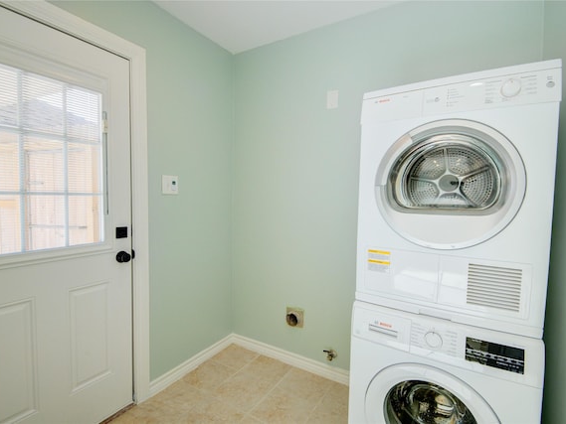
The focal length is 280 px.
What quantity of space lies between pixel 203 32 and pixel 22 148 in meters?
1.36

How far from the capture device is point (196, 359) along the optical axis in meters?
2.05

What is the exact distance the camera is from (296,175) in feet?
6.73

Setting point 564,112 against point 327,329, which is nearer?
point 564,112

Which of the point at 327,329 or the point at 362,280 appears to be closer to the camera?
the point at 362,280

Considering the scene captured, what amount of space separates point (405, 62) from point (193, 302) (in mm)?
2082

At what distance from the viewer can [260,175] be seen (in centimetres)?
220

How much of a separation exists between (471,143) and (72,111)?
176 cm

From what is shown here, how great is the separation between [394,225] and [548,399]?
1006 millimetres

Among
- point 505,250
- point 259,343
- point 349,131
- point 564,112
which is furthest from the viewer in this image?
point 259,343

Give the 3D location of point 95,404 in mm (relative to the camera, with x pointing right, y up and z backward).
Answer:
(-991, -1022, -1472)

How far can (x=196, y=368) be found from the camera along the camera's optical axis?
2.03 meters

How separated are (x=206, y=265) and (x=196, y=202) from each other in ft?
1.61

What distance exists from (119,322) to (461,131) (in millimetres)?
1903

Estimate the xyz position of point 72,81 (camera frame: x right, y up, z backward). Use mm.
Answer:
(-997, 615, -1311)

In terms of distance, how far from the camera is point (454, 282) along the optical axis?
1099 millimetres

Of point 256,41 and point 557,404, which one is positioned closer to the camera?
point 557,404

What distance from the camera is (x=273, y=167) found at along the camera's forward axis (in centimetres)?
214

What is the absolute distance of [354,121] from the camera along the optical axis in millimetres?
1836

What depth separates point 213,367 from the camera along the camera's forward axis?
2.05 m

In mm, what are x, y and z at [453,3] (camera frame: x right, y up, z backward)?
(921, 1132, -1562)

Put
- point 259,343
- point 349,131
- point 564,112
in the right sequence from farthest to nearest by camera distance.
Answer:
point 259,343 → point 349,131 → point 564,112

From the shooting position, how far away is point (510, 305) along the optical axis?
103 centimetres
